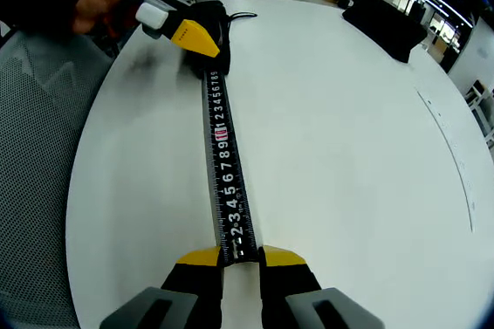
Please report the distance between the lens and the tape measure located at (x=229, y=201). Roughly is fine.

5 inches

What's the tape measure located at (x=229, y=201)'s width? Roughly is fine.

1 inch

